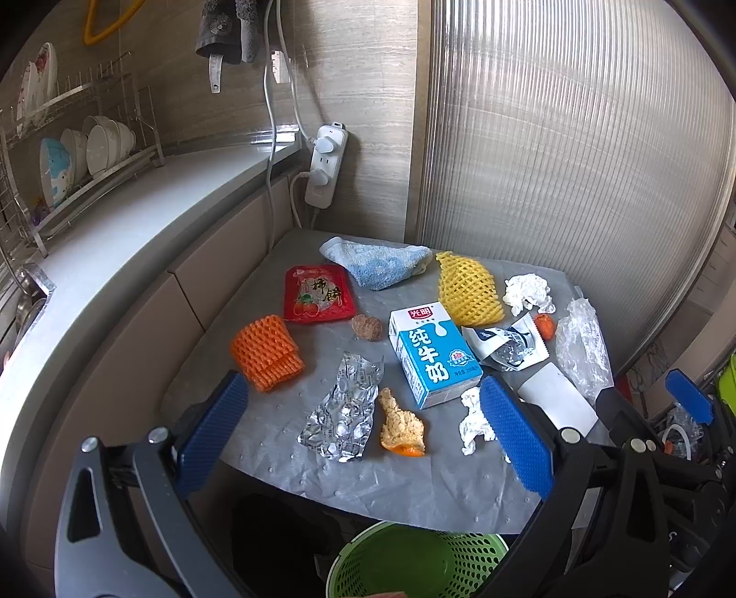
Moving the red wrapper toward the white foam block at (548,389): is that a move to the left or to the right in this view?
right

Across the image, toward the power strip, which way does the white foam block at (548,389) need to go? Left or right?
left

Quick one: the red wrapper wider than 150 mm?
no

